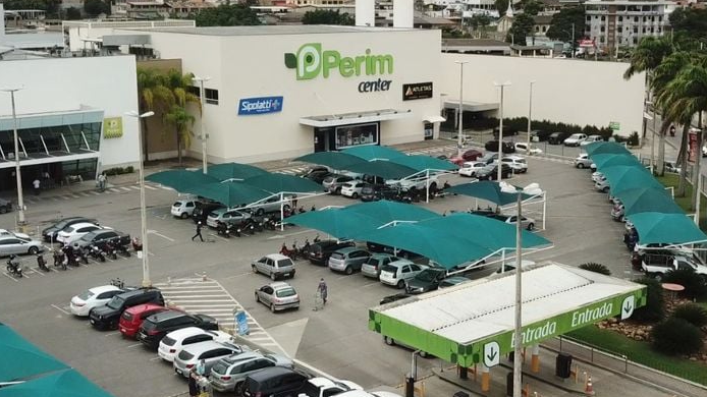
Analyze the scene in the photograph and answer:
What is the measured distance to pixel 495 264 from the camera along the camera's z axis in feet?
130

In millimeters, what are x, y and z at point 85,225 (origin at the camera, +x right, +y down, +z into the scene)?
(-13142, 1317, 44558)

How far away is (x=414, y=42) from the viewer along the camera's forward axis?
77.2 metres

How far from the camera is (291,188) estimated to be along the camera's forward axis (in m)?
48.0

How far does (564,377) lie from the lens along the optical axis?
1110 inches

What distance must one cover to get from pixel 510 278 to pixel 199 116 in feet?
136

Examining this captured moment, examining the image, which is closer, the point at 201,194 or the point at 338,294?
the point at 338,294

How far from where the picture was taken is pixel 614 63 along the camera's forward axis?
7755cm

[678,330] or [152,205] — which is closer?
[678,330]

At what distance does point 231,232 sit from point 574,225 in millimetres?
18518

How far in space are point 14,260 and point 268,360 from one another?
18.7 m

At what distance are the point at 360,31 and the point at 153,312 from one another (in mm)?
46387

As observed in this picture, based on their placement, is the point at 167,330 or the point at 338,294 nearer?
the point at 167,330

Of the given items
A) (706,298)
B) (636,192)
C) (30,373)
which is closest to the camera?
(30,373)

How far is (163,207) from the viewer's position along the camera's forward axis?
5279cm

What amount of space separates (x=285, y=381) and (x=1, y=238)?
72.0ft

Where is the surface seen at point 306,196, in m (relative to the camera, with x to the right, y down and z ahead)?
(-2.93, -0.10, 56.11)

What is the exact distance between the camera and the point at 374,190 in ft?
178

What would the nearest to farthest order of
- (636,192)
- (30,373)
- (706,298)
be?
(30,373) < (706,298) < (636,192)

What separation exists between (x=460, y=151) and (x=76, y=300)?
39.0 metres

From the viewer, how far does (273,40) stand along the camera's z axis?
67.3 metres

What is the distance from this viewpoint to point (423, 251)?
36.3m

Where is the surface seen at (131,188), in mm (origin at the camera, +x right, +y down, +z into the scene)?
(-14164, -626, 58096)
